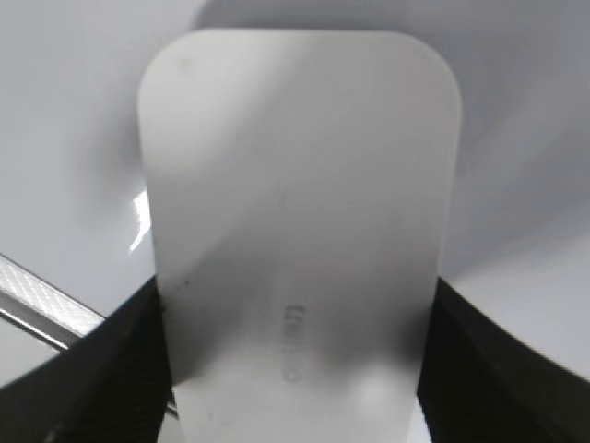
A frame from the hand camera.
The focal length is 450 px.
Q: Is the spot at pixel column 535, row 294 more remote from the camera than the spot at pixel column 359, row 134?
A: yes
Q: Is the eraser at column 296, row 211 more remote from the camera than the spot at pixel column 557, row 317?
A: no
Q: Is the spot at pixel column 208, row 208 more remote from the camera than the spot at pixel column 53, row 365?
A: yes
Q: What's the z-distance of the spot at pixel column 265, row 205 from the camera in mm? No need to be exact. Write numbers in words.
A: ninety-nine millimetres
Q: Judge whether the spot at pixel column 233, row 233 lies more than 210 millimetres away from the camera.
A: no
